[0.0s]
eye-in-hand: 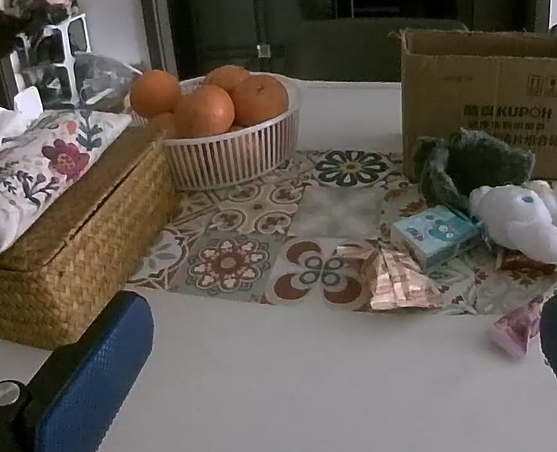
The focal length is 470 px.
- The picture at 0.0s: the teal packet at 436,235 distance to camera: 41.7 cm
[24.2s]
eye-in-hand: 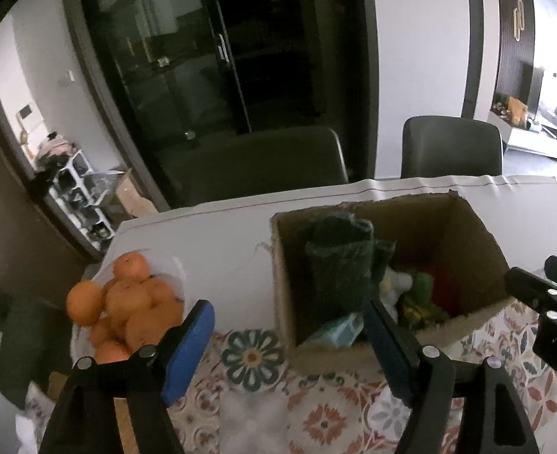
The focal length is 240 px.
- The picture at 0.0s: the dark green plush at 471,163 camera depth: 46.7 cm
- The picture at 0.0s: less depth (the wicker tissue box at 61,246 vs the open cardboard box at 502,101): The wicker tissue box
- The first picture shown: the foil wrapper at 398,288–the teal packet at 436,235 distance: 7.6 cm
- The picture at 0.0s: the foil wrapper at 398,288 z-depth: 37.6 cm
